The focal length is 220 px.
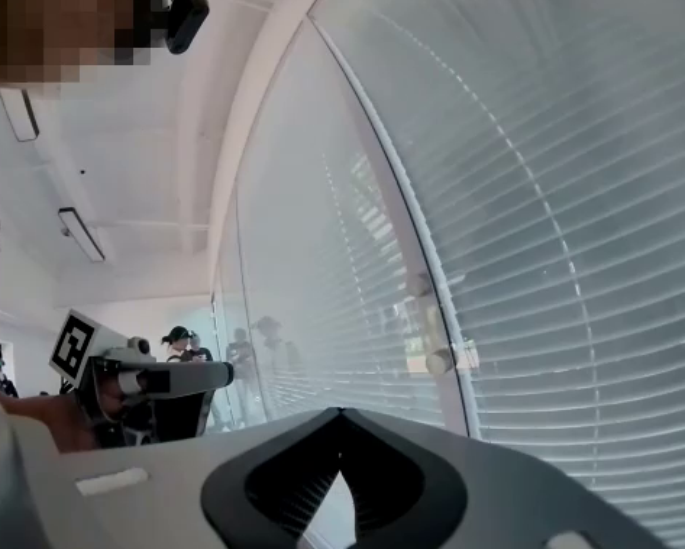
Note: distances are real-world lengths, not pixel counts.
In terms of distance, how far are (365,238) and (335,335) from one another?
9.79 inches

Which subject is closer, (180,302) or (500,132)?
(500,132)

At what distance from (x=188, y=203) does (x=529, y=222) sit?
357.9 centimetres

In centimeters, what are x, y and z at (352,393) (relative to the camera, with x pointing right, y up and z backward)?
(2.3, -28.1, -47.4)

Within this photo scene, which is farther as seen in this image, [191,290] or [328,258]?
[191,290]

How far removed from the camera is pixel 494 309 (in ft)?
0.815

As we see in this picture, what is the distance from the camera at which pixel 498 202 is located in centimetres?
24.3

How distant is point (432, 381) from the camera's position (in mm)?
312

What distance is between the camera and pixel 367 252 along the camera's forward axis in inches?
17.33

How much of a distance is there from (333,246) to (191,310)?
3.804m

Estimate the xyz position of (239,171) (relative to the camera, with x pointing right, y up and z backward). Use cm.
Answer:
(-70.0, 71.8, -139.8)

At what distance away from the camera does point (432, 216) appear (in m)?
0.321

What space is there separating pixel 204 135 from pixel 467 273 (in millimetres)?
2864

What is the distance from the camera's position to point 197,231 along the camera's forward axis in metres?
3.247

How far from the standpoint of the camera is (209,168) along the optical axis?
7.919 feet

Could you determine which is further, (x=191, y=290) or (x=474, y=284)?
(x=191, y=290)

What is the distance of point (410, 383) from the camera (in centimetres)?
34.6
